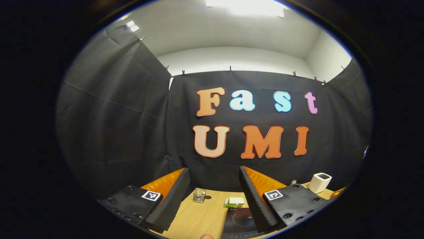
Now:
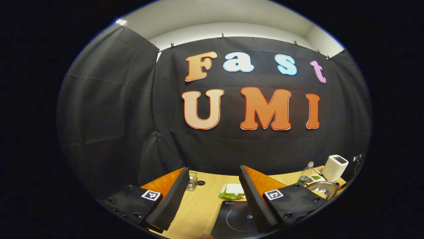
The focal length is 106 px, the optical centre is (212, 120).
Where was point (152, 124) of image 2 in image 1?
[165, 149]
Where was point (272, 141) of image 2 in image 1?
[265, 167]
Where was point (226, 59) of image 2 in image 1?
[232, 97]
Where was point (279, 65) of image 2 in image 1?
[276, 103]
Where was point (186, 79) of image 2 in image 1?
[198, 113]
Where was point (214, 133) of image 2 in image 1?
[219, 160]
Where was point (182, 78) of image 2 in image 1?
[193, 110]
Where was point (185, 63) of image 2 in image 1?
[195, 96]
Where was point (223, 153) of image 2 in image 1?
[225, 176]
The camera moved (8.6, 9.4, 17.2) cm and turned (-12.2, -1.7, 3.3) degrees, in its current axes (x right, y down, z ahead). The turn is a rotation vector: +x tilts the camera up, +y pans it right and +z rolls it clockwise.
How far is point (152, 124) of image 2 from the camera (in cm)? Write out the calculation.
Match in image 1: (165, 149)
Lens distortion: too large to triangulate
Depth ≈ 75.8 cm
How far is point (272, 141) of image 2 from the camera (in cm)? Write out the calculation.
Match in image 1: (265, 167)
Lens distortion: too large to triangulate
Depth ≈ 60.2 cm
